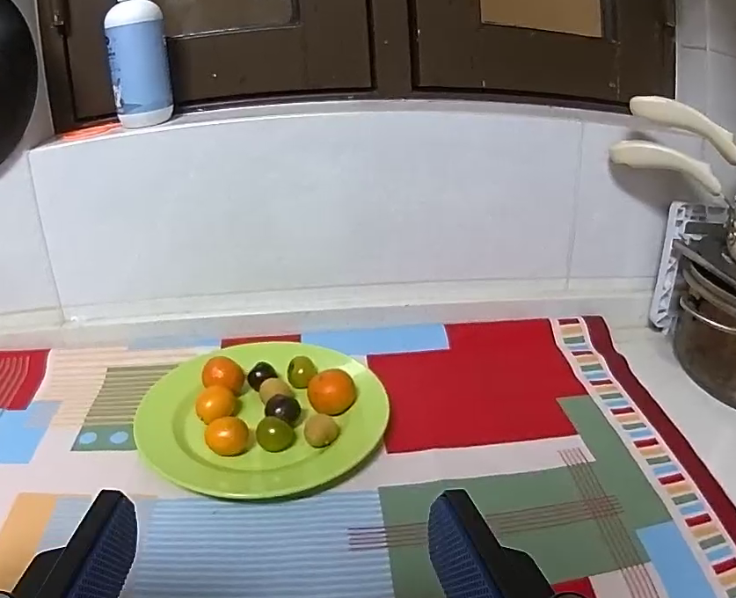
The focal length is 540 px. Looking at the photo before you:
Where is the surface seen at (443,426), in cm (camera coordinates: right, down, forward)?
(6.8, 11.0, 46.1)

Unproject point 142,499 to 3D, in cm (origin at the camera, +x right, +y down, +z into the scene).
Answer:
(-17.0, 15.2, 36.7)

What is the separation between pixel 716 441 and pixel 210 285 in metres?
0.544

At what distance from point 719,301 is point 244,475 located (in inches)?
18.81

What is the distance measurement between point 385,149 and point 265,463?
0.319 metres

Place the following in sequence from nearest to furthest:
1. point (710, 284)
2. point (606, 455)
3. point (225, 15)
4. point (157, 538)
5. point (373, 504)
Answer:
point (157, 538) → point (373, 504) → point (606, 455) → point (710, 284) → point (225, 15)

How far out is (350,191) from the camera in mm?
541

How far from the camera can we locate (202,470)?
1.265ft

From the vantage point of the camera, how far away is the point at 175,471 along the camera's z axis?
14.80 inches

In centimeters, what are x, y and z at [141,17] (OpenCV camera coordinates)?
(-20.6, -28.0, 44.1)

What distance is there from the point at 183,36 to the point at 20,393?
1.410 feet

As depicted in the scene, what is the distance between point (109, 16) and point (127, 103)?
0.313ft

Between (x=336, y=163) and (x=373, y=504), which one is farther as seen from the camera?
(x=336, y=163)

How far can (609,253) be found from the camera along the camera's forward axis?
607mm

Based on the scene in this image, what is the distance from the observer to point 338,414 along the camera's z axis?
0.460 m

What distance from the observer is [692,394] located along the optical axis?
50.1cm

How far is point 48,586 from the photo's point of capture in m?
0.068

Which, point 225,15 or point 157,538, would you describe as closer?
point 157,538

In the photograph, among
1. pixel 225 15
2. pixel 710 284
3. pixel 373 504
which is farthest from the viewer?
pixel 225 15

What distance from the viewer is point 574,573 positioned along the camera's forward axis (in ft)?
1.021

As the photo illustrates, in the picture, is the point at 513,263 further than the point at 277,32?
Yes

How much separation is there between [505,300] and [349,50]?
321 mm

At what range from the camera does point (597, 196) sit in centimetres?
57.4
